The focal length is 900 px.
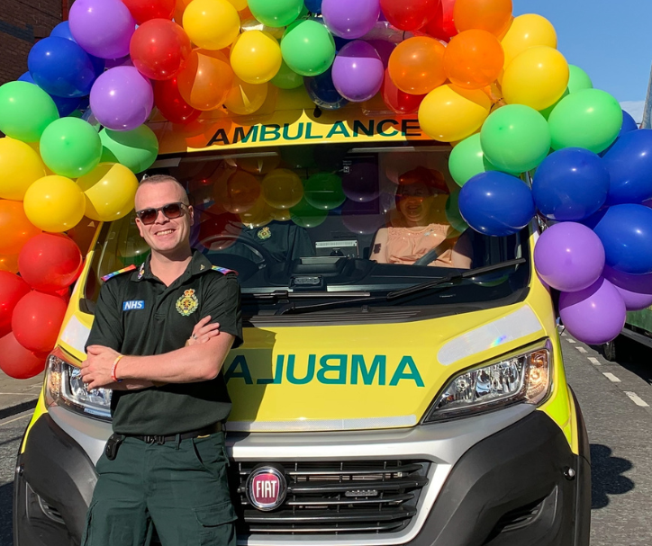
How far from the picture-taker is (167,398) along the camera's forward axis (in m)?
2.87

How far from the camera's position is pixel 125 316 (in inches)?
119

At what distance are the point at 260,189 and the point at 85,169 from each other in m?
0.82

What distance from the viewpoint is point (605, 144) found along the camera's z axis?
12.7 ft

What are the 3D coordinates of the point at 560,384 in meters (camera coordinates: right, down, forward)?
(0.84, 0.40, 3.22)

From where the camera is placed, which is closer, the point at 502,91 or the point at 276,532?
the point at 276,532

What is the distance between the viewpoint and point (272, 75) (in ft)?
13.8

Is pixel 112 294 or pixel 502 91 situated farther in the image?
pixel 502 91

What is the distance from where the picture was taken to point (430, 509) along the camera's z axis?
2.77 metres

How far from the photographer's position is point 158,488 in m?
2.81

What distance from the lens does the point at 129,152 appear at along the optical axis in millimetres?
4202

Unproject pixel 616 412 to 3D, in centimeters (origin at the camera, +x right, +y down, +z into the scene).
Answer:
(284, 137, 885)

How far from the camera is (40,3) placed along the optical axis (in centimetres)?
1815

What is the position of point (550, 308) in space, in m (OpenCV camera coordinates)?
(0.90, 0.14, 3.61)

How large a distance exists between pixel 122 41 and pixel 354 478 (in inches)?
95.3

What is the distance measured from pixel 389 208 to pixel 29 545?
211cm

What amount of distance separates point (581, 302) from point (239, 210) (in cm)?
161

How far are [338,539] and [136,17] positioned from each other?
2.62 metres

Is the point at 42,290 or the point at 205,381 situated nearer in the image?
the point at 205,381

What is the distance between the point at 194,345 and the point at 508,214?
1500 mm

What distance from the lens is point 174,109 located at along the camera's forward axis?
14.1 ft
